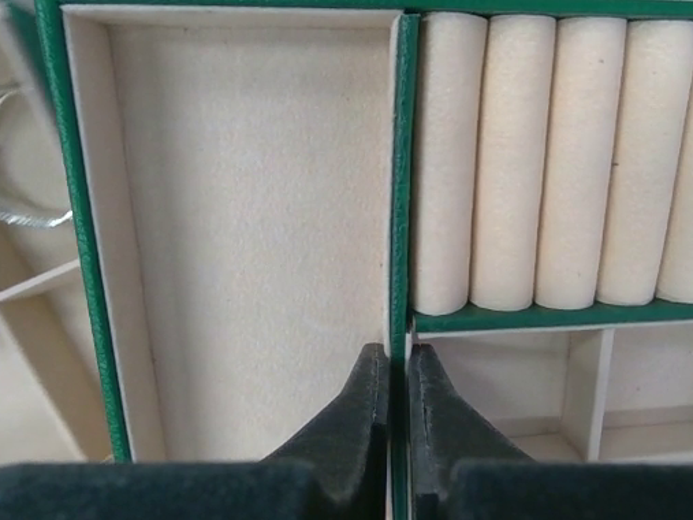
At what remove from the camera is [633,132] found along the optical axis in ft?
0.405

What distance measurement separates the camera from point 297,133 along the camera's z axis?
137 millimetres

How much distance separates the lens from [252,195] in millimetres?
140

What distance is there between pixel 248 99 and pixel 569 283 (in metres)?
0.082

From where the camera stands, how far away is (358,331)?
5.91 inches

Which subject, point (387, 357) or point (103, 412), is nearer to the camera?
point (387, 357)

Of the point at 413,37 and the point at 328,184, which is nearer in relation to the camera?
the point at 413,37

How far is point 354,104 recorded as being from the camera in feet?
0.446

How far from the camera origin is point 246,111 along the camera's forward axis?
0.135m

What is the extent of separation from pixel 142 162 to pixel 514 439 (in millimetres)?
118

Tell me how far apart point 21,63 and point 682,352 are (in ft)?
0.752

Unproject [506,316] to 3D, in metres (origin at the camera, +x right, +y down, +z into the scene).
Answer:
(0.036, 0.013, 0.130)

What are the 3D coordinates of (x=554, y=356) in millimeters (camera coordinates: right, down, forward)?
(56, 26, 153)

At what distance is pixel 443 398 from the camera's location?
4.01 inches

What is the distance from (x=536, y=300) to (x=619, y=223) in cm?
2.5

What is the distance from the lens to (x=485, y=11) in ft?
0.387

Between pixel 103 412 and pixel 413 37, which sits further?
pixel 103 412

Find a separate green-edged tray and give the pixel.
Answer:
[75,230]
